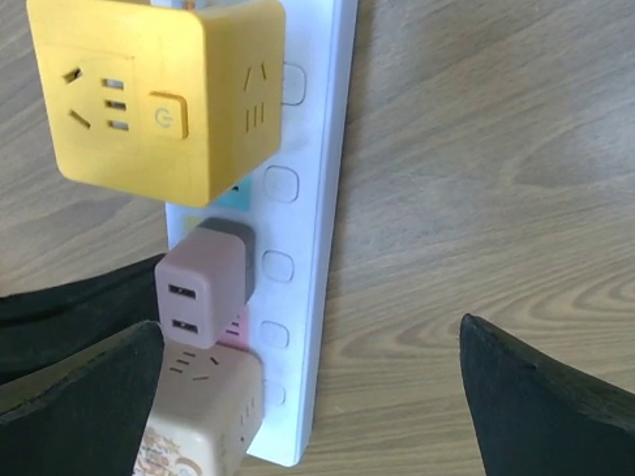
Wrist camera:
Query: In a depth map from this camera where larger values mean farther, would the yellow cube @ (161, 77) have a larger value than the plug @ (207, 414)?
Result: no
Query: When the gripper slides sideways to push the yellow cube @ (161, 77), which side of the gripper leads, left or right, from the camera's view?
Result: left
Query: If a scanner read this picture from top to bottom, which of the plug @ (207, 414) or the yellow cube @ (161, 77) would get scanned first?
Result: the yellow cube
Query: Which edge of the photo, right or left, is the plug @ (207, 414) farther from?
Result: right
